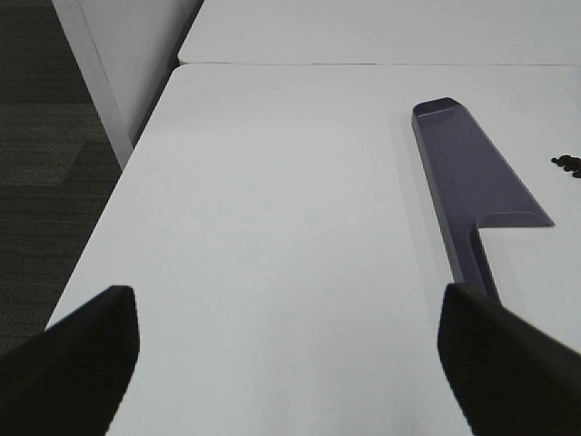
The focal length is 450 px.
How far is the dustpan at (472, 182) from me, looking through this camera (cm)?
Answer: 51.1 cm.
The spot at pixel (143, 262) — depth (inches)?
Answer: 17.9 in.
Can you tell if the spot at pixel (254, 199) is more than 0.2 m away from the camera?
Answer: Yes.
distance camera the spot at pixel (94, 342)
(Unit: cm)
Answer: 9.5 cm.
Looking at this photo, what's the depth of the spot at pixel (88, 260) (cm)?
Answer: 45.8 cm.
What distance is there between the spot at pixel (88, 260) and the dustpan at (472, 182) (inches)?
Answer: 16.7 in.
